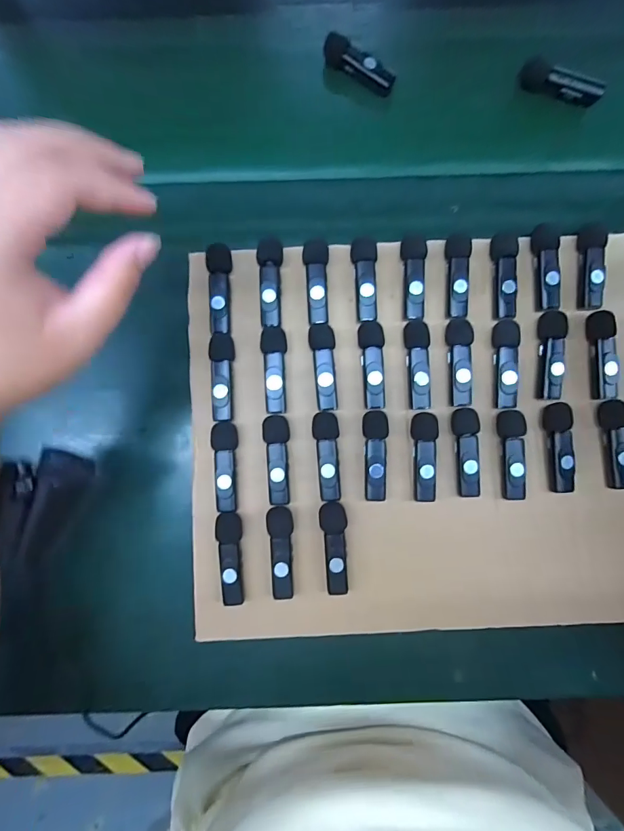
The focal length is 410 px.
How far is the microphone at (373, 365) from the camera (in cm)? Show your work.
Opposite edges: (370, 321), (372, 409)
True size across the line of sight ~ 6.6 cm
Apparent size = sqrt((372 - 370)**2 + (409 - 321)**2) = 88 px
Distance from the camera = focal length * true size / apparent size = 410 * 6.6 / 88 = 30.8 cm
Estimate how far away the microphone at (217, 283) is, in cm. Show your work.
Opposite edges: (218, 243), (218, 333)
True size across the line of sight ~ 6.8 cm
Apparent size = 333 - 243 = 90 px
Distance from the camera = focal length * true size / apparent size = 410 * 6.8 / 90 = 31.0 cm
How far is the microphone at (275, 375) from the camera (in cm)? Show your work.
Opposite edges: (273, 326), (273, 414)
True size across the line of sight ~ 6.5 cm
Apparent size = 414 - 326 = 88 px
Distance from the camera = focal length * true size / apparent size = 410 * 6.5 / 88 = 30.3 cm
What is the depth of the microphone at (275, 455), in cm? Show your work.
Opposite edges: (276, 415), (276, 505)
True size across the line of sight ~ 6.7 cm
Apparent size = 505 - 415 = 90 px
Distance from the camera = focal length * true size / apparent size = 410 * 6.7 / 90 = 30.5 cm
